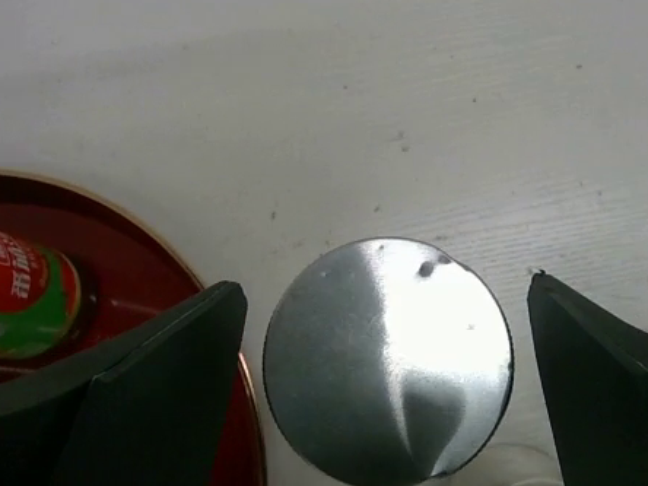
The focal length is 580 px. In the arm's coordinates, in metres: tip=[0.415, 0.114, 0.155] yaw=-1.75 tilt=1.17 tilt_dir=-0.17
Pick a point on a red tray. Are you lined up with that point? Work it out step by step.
Red tray: pixel (143, 279)
Going straight down, the gripper lands at: (384, 292)
Gap right in the image ≈ -0.127 m
Gap up in the image ≈ 0.031 m
Image right, in the arm's axes = (cos(yaw), sin(yaw)) = (cos(-1.75), sin(-1.75)) = (-0.178, -0.984)
Image up, in the arm's axes = (-sin(yaw), cos(yaw)) = (0.984, -0.178)
Move = gap right * image right + gap up * image up = -0.127 * (-0.178, -0.984) + 0.031 * (0.984, -0.178) = (0.053, 0.119) m
New position = tip + move = (0.415, 0.114) + (0.053, 0.119) = (0.468, 0.233) m
Length of the move = sqrt(0.053^2 + 0.119^2) = 0.130 m
Lined up (within 0.02 m)? 0.130 >= 0.02, so no
